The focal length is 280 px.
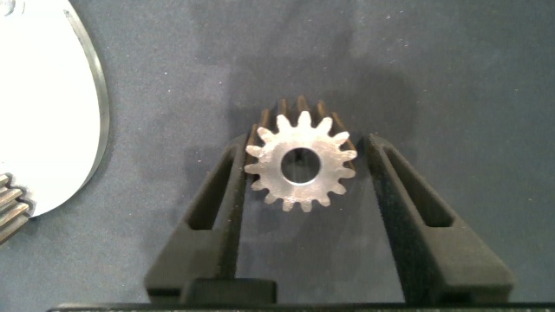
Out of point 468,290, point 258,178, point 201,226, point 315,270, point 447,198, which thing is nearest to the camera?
point 468,290

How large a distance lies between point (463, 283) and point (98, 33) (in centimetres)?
14.4

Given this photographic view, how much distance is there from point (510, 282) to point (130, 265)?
173mm

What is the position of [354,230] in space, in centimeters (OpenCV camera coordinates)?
(3.9, 4.0, 14.9)

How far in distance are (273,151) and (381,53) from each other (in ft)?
0.19

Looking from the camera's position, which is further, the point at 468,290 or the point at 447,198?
the point at 447,198

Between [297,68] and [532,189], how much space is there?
0.426 ft

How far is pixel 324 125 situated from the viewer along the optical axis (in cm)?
10.0

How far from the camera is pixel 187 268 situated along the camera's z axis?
67 millimetres

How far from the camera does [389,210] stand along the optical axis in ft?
0.32

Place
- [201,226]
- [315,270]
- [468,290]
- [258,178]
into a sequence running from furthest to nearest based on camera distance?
[315,270] → [258,178] → [201,226] → [468,290]

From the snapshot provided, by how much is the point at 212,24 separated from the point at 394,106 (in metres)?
0.08

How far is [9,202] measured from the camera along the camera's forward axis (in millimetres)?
129

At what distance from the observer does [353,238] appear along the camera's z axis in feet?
0.49

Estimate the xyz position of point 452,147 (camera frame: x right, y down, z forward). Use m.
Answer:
(0.078, -0.004, 0.129)

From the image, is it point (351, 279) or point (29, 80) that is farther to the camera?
point (351, 279)

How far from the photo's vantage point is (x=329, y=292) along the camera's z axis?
16.8cm

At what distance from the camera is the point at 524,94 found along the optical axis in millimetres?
119

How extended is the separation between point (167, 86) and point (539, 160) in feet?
0.56

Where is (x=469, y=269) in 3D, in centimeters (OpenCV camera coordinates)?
(4.4, 2.6, 6.5)

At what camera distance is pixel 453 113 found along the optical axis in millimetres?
122

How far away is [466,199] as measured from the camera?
140 millimetres

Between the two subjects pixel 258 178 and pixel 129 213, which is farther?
pixel 129 213
